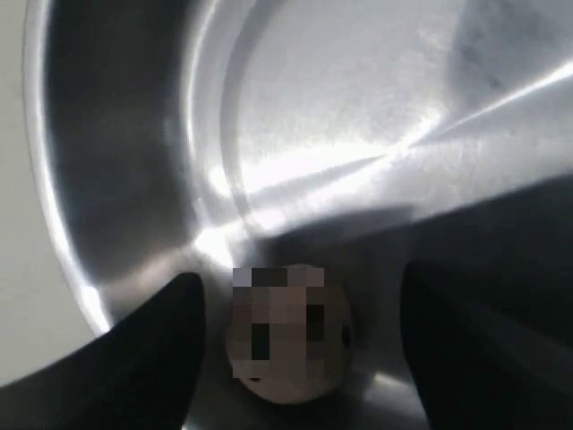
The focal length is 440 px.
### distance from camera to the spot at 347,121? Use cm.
About 12.5 centimeters.

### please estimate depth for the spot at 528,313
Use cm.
Roughly 11.3 centimeters from the viewpoint.

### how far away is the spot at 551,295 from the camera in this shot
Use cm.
Close to 11.0 centimeters.

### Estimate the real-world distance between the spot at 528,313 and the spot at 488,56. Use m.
Somewhere around 0.065 meters.

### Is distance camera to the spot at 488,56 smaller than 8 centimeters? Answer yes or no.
No.

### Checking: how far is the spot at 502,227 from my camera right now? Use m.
I'd say 0.112 meters.

